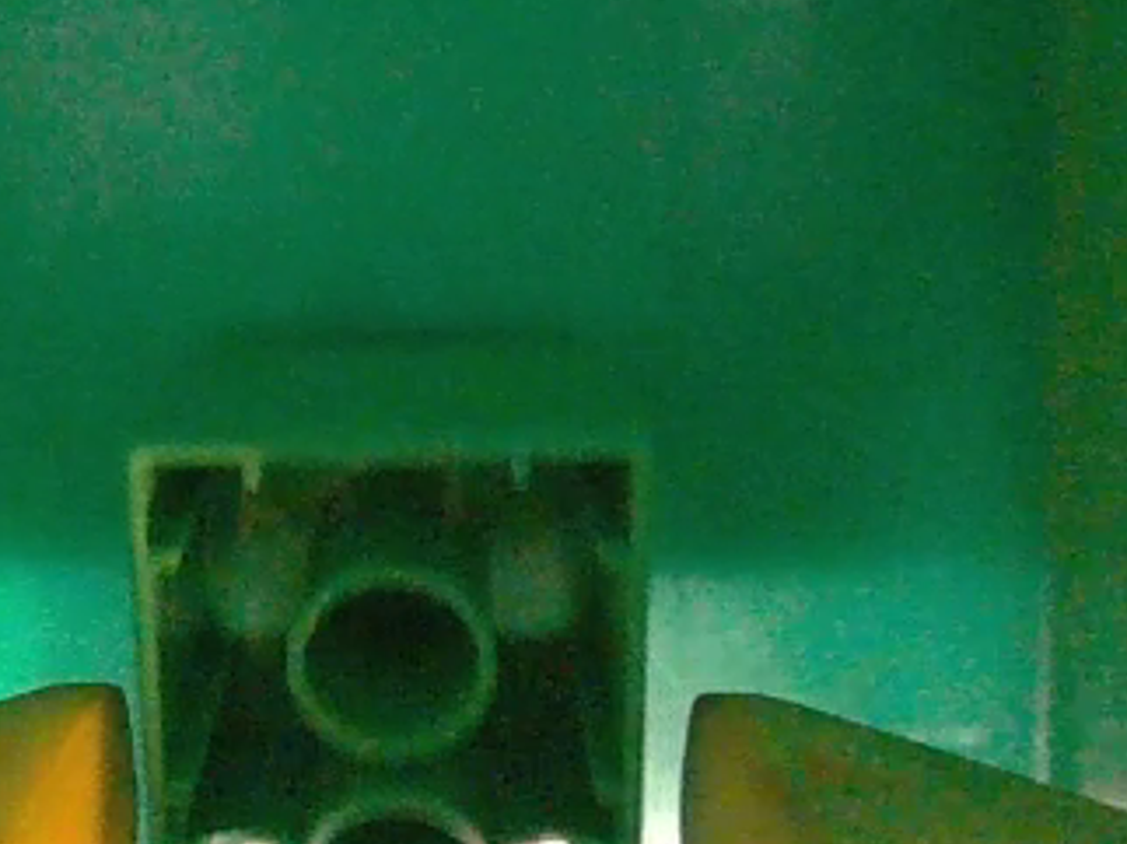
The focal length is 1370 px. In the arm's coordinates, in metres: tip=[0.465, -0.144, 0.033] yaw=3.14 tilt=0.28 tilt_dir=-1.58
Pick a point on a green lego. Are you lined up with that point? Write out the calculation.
Green lego: at (386, 635)
Where the gripper would land: (403, 765)
Gap right in the image ≈ -0.001 m
Gap up in the image ≈ 0.011 m
Image right, in the arm's axes = (cos(yaw), sin(yaw)) = (cos(3.14), sin(3.14)) = (-1.000, 0.002)
Image up, in the arm's axes = (-sin(yaw), cos(yaw)) = (-0.002, -1.000)
Move = gap right × image right + gap up × image up = -0.001 × (-1.000, 0.002) + 0.011 × (-0.002, -1.000) = (0.001, -0.011) m
New position = tip + move = (0.465, -0.144) + (0.001, -0.011) = (0.466, -0.155) m
Distance to move = √(0.001² + (-0.011)²) = 0.011 m
Lined up (within 0.02 m)? 0.011 < 0.02, so yes
